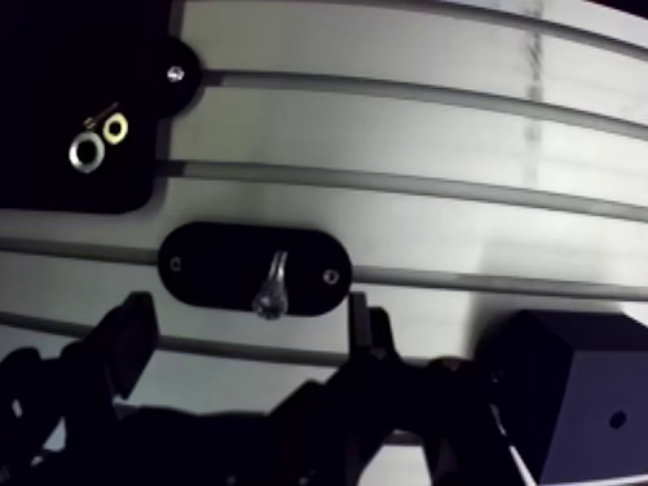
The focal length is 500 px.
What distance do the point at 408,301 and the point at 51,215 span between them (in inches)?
8.51

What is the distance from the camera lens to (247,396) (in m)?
0.278

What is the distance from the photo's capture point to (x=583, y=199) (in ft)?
0.865

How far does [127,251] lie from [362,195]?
13.8 cm

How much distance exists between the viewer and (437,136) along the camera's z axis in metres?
0.255

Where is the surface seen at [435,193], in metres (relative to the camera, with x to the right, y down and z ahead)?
(0.061, -0.027, 0.266)

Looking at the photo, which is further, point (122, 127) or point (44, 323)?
point (44, 323)

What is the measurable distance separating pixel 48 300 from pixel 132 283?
63mm

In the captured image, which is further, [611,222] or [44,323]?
[44,323]

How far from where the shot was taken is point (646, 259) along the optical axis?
0.859 feet

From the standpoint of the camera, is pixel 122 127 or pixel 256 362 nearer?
pixel 122 127

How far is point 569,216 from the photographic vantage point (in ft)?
0.851

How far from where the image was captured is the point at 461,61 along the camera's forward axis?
0.814 ft

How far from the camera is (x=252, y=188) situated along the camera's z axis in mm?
262

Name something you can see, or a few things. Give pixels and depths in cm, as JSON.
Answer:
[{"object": "dark cube", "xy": [587, 389], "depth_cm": 20.0}]

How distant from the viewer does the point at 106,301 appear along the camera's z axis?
27.2 cm

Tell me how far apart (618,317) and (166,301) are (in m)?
0.266

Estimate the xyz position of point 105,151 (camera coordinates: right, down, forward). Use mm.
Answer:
(-121, -51, 252)
